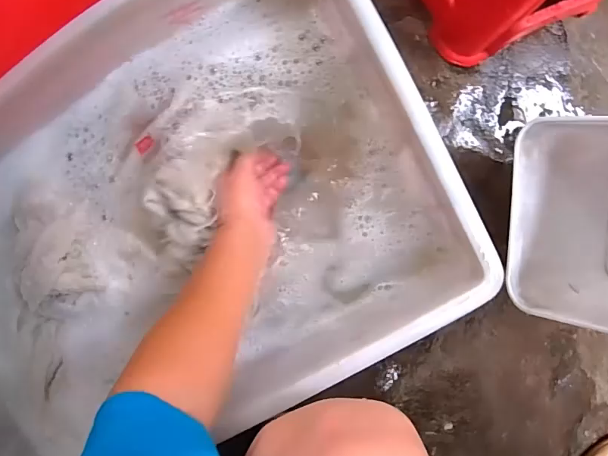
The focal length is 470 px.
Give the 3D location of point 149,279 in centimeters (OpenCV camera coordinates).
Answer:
(-18.9, 5.7, 54.3)

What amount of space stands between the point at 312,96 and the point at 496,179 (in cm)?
27.0

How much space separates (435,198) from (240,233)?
0.642 feet

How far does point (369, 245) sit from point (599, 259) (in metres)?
0.342

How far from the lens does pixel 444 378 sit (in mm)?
605

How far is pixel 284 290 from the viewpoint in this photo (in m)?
0.536

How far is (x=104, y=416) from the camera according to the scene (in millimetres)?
301

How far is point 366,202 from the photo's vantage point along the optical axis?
521 mm

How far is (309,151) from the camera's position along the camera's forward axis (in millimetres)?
536

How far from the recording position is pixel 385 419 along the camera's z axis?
30.7 centimetres

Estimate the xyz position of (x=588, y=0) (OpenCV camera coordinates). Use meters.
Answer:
(0.355, -0.325, 0.488)

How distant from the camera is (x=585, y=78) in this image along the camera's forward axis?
0.582 meters

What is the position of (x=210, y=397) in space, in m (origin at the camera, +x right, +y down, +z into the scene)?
(-0.083, 0.139, 0.373)

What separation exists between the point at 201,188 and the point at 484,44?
15.03 inches

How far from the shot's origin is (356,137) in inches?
20.39

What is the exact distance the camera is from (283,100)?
0.509 metres
